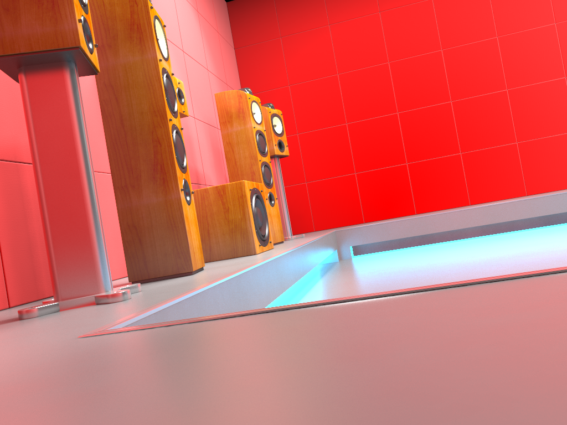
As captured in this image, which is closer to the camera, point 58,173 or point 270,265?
point 58,173

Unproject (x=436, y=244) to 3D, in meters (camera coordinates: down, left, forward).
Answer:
(0.26, -1.24, 3.96)

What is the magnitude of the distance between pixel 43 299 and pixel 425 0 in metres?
4.34

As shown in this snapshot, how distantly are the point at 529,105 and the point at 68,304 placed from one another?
4.47m

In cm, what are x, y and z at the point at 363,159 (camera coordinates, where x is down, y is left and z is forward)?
(-52, -79, 482)

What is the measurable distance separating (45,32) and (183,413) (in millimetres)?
1175

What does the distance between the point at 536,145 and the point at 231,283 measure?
4047mm

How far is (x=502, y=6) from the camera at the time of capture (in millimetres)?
4538

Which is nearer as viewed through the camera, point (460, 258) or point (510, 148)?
point (460, 258)

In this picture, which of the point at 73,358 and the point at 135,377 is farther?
the point at 73,358

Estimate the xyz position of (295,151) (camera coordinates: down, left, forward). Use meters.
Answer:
(-0.62, -0.12, 4.96)

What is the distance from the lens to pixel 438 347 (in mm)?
387

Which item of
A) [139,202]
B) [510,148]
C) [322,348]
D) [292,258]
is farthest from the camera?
[510,148]

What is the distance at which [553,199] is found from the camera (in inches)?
147

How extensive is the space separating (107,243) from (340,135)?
10.2 feet

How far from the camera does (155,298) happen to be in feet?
3.70

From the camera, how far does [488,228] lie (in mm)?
4020

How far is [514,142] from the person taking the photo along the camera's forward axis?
178 inches

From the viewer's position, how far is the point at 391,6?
4747mm

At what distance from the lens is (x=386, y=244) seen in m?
4.19

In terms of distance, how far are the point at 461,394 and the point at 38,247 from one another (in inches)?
70.9

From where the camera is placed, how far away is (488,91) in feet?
15.0

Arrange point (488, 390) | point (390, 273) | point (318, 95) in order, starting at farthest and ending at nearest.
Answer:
point (318, 95), point (390, 273), point (488, 390)
